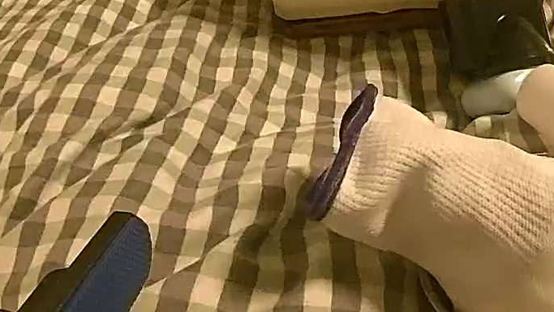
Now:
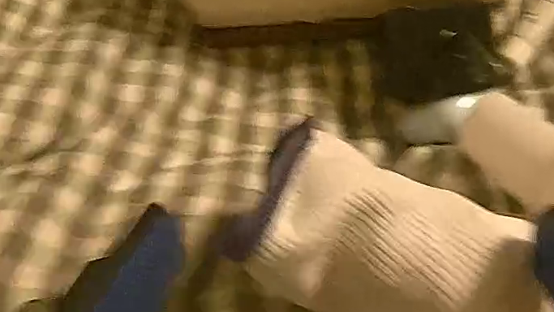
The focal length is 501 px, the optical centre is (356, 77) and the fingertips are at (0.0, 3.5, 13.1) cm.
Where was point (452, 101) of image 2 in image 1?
[507, 75]
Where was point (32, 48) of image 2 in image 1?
[129, 36]
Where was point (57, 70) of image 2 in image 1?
[156, 53]
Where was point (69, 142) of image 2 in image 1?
[173, 111]
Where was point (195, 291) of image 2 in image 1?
[296, 228]
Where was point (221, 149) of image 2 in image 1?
[306, 120]
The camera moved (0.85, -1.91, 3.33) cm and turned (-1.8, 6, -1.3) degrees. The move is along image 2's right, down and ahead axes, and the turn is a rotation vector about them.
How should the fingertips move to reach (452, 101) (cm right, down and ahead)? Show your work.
Same point in image 1: (507, 75)
Lens distortion: small
Corrected for the turn = (507, 75) rotated by (1.8, -6, 1.3) degrees = (452, 62)
Shift in y = 62 - 101 = -39 px
Pixels from centre = 62 - 77 = -15 px
Depth = (focal length * move down - pixels from centre * move ahead) / shift = (501 * (-1.91) - (-15) * 3.33) / (-39) = (-956.91 - (-49.95)) / (-39) = -906.96 / (-39) = 23.3 cm
Right of the camera = (x - centre x) * depth / focal length = (452 - 356) * 23.3 / 501 = 4.5 cm
Down from the camera = (y - centre y) * depth / focal length = (101 - 77) * 23.3 / 501 = 1.1 cm
Offset = (right, down, depth) - fingertips = (4.5, 1.1, 23.3) - (0.0, 3.5, 13.1) = (4.5, -2.4, 10.2) cm
Would the fingertips close on that exact spot? no
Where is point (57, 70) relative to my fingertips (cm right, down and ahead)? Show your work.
Same point in image 1: (156, 53)
Lens distortion: noticeable, but triangulation still works here
Corrected for the turn = (156, 53) rotated by (1.8, -6, 1.3) degrees = (93, 30)
Shift in y = 30 - 70 = -40 px
Pixels from centre = 30 - 77 = -47 px
Depth = (focal length * move down - pixels from centre * move ahead) / shift = (501 * (-1.91) - (-47) * 3.33) / (-40) = (-956.91 - (-156.51)) / (-40) = -800.4 / (-40) = 20.0 cm
Right of the camera ~ -13.7 cm
Down from the camera ~ -0.3 cm
Offset = (right, down, depth) - fingertips = (-13.7, -0.3, 20.0) - (0.0, 3.5, 13.1) = (-13.7, -3.8, 6.9) cm
Would the fingertips close on that exact spot? no
